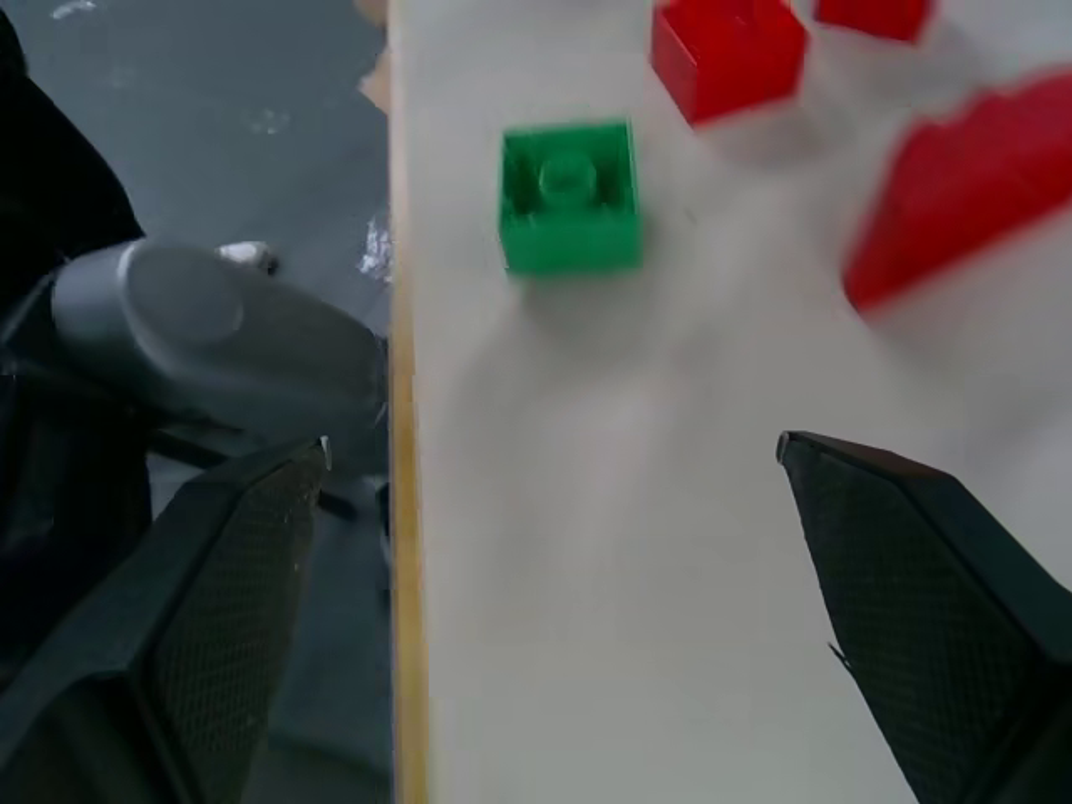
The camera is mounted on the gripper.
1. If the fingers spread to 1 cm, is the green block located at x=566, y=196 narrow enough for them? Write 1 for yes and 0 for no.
0
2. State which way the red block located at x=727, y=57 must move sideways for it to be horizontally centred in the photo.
left
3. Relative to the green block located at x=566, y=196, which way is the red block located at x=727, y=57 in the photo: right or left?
right
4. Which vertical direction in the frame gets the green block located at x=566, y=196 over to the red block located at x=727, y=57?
up
